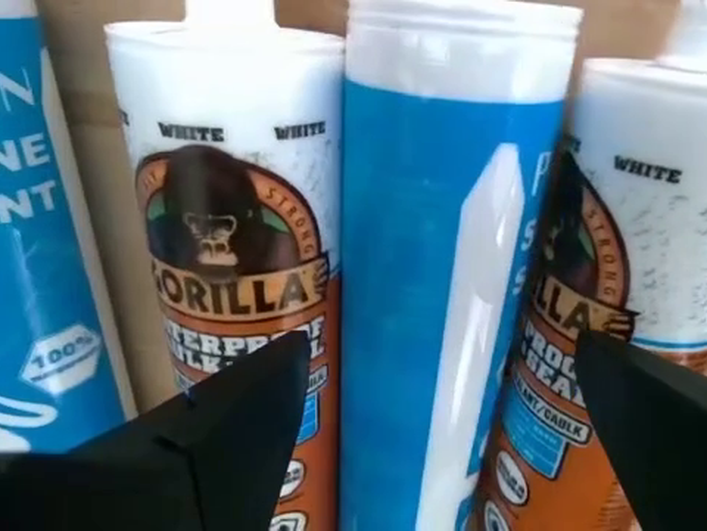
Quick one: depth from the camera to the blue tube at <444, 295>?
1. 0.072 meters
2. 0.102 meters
2. 0.102 meters
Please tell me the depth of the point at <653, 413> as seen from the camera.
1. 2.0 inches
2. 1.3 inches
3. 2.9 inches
3. 2.9 inches
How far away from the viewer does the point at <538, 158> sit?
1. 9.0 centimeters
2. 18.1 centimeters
1. 9.0 centimeters
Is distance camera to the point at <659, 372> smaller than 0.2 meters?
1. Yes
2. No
1. Yes
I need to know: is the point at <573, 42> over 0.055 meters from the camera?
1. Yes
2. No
1. Yes
